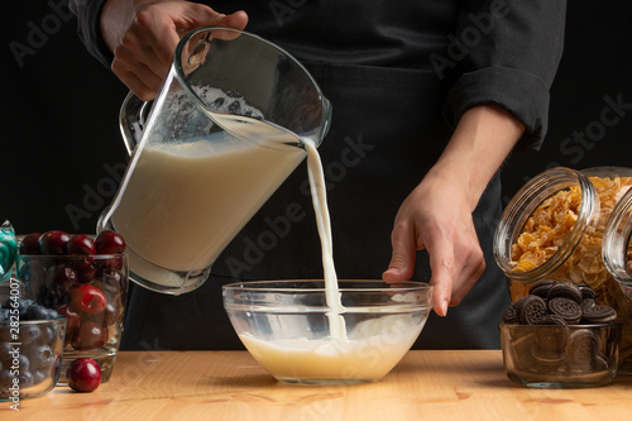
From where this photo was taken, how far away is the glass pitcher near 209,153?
1.036 m from the camera.
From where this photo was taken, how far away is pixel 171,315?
1.416 m from the camera.
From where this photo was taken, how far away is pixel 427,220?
1.108 m from the camera.
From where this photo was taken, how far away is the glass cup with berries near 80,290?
0.977 m from the camera.
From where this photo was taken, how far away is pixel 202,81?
1.083 m from the camera.
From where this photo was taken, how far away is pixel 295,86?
1.114 m from the camera.
